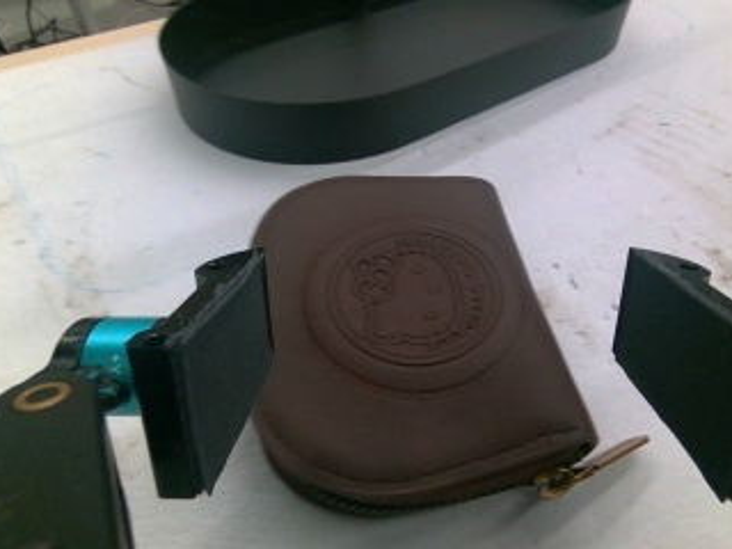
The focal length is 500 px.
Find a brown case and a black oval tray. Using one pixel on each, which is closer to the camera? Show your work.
Brown case: pixel (422, 408), depth ≈ 11.8 cm
Black oval tray: pixel (316, 81), depth ≈ 27.4 cm
Compare the depths: 11.8 < 27.4
Answer: brown case
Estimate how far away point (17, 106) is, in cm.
25.3
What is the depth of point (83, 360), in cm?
7.7
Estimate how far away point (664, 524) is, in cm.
12.5
